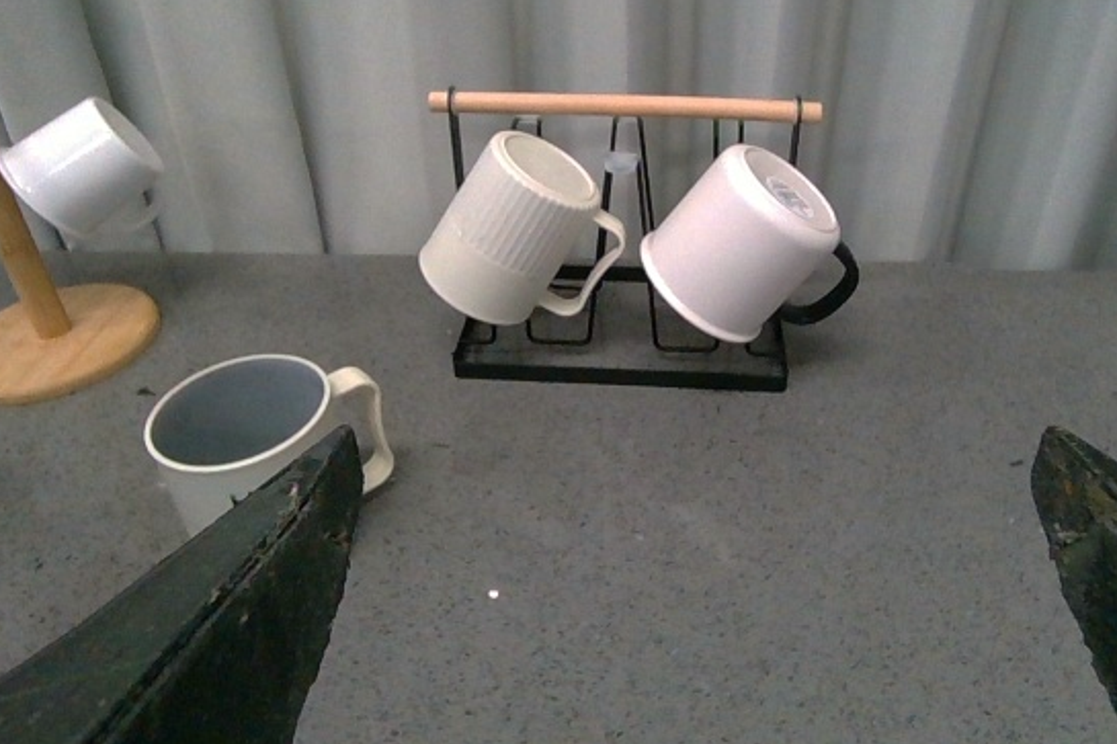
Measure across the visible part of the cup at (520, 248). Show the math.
True span ≈ 11.6 cm
Opposite edges: (474, 318), (577, 163)
Span in pixels = √((577 - 474)² + (318 - 163)²) = 186 px
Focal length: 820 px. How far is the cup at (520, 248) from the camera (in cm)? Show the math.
Distance = focal length · true span / span in pixels = 820 · 11.6 / 186 = 51.1 cm
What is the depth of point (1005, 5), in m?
0.622
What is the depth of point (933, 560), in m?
0.425
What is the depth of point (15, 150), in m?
0.514
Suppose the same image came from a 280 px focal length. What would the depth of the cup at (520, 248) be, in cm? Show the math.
Distance = focal length · true span / span in pixels = 280 · 11.6 / 186 = 17.5 cm
